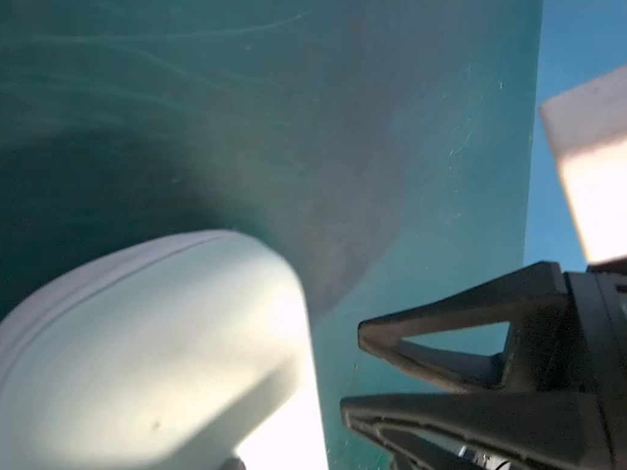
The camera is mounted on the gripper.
Question: Report the depth value at the spot at pixel 574,158. In m, please. Return JSON.
Answer: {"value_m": 0.084}

Question: how far away is the spot at pixel 380,0 from the camera in this shot
In m, please. Return JSON.
Answer: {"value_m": 0.173}

Question: Please estimate how far the spot at pixel 76,15 lies from the spot at pixel 380,0. In m, please. Return JSON.
Answer: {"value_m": 0.127}

Question: How much distance separates the camera from the spot at pixel 169,33? In m, please. Return JSON.
Answer: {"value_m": 0.102}

Question: Camera distance of the spot at pixel 11,73? In m, please. Return JSON.
Answer: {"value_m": 0.079}

Question: For this photo, is the spot at pixel 334,91 or the spot at pixel 439,78 closer to the camera? Return JSON.
Answer: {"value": "spot at pixel 334,91"}

Question: Find the depth of the spot at pixel 76,15. In m, please. Return JSON.
Answer: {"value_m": 0.086}

